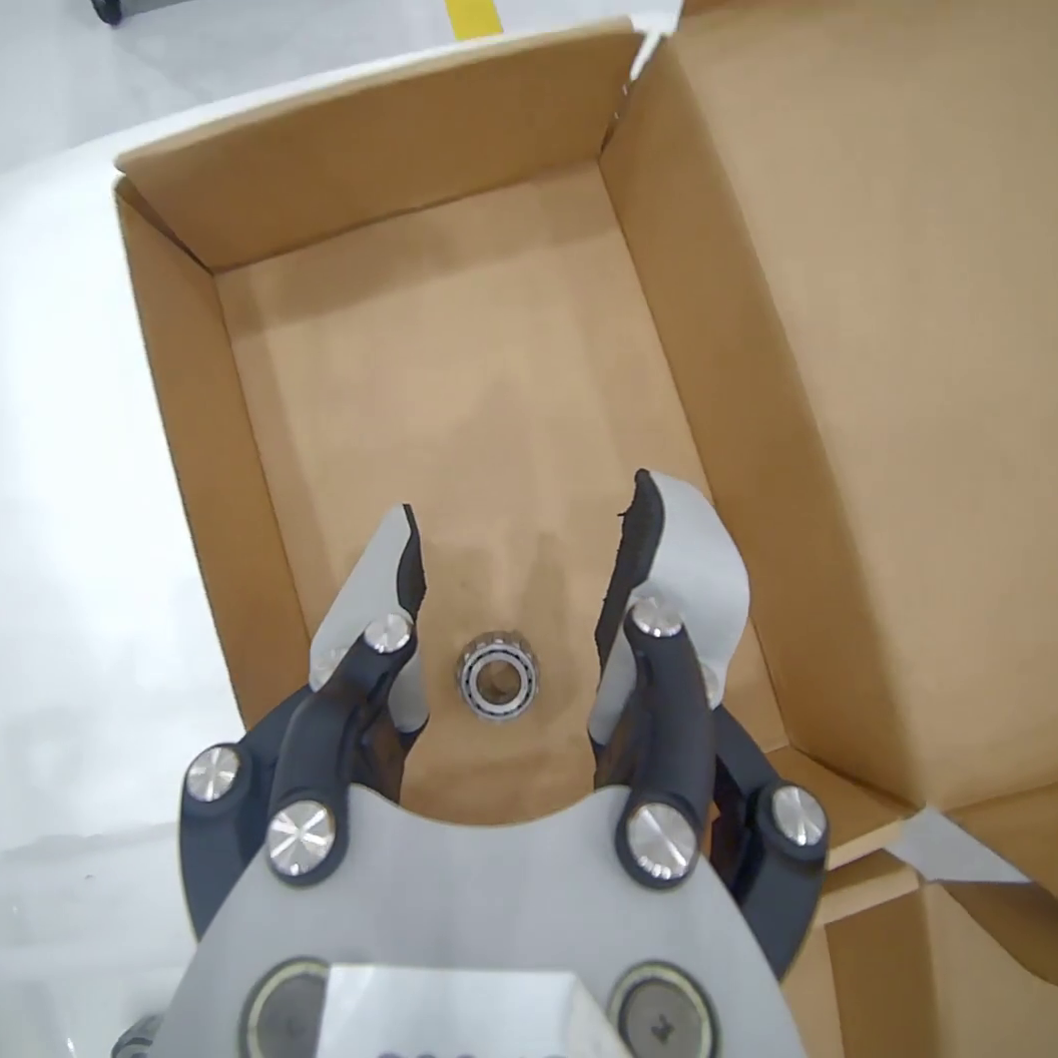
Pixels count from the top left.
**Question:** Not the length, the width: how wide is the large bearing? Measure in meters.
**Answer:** 0.034

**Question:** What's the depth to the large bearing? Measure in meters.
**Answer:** 0.212

